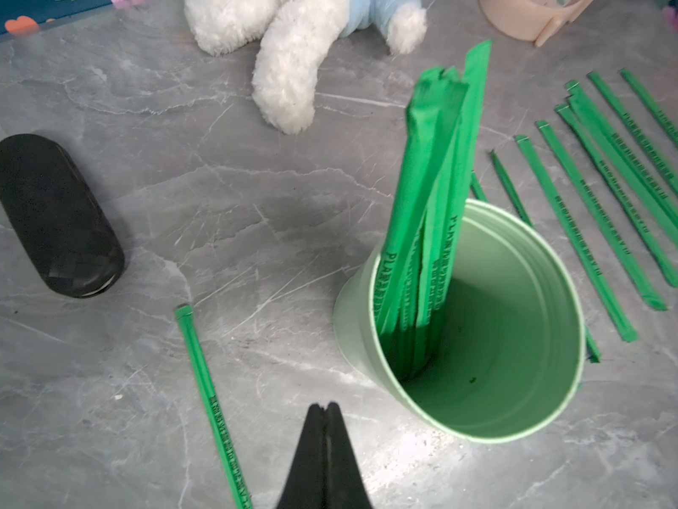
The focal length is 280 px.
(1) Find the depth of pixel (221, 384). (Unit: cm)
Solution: 25.2
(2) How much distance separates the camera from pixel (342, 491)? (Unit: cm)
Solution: 6.1
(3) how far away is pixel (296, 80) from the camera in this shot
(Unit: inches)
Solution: 10.7
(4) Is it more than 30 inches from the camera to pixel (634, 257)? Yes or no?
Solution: no
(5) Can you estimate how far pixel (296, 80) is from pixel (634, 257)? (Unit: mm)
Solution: 402
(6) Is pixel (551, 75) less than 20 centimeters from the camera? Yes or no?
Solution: no
